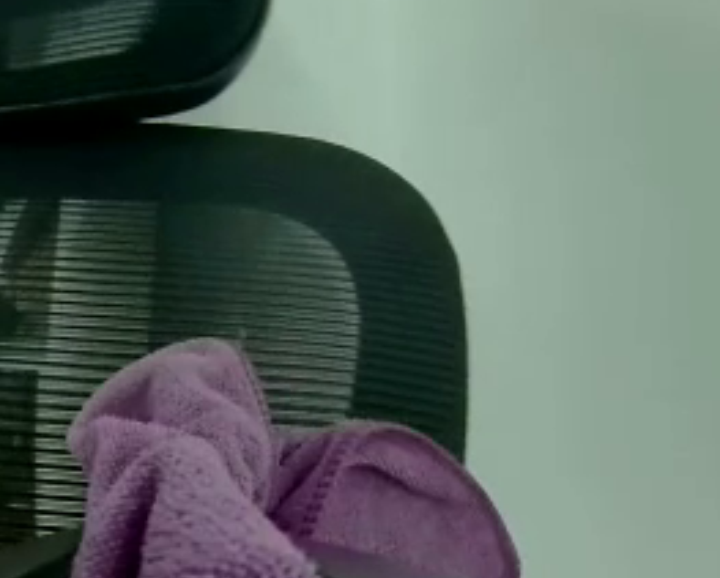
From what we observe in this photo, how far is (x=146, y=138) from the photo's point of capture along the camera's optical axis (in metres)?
0.161

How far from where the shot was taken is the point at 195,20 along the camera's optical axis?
160mm

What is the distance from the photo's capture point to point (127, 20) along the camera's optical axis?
0.156 metres

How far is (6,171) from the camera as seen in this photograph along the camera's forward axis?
12.6 centimetres

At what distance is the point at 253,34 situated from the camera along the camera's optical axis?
16.3 centimetres

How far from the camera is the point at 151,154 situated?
16.0 centimetres

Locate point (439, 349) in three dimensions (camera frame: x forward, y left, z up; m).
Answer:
(0.188, -0.035, -0.025)

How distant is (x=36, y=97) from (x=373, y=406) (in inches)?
7.73

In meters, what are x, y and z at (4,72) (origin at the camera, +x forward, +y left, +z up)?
(0.130, 0.148, 0.107)

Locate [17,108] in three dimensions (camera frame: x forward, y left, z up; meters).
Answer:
(0.129, 0.136, 0.085)

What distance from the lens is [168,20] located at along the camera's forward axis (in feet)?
0.522

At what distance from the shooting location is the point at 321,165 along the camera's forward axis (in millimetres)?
197

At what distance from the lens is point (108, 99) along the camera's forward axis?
0.147 metres

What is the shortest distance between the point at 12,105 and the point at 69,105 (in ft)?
0.088
